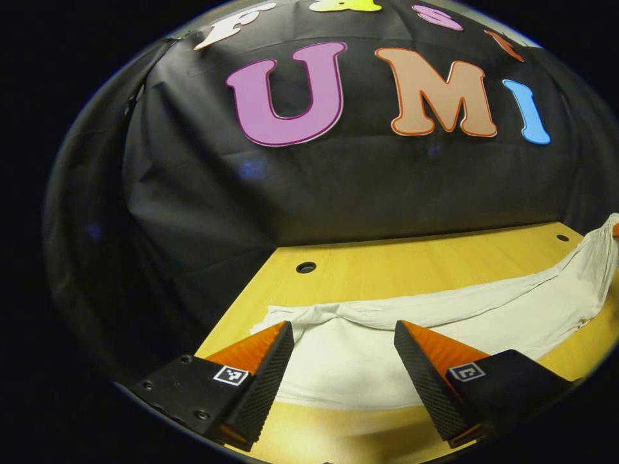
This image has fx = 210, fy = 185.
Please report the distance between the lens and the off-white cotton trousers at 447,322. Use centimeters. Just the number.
23.2
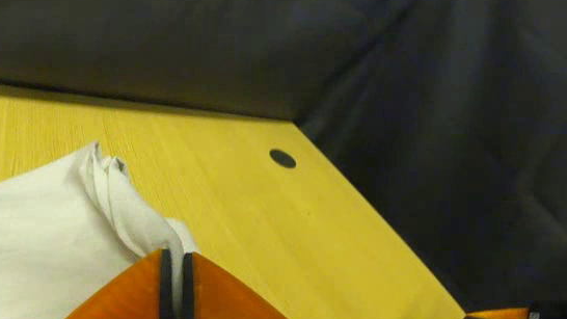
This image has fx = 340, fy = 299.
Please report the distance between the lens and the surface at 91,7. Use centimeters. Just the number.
30.4
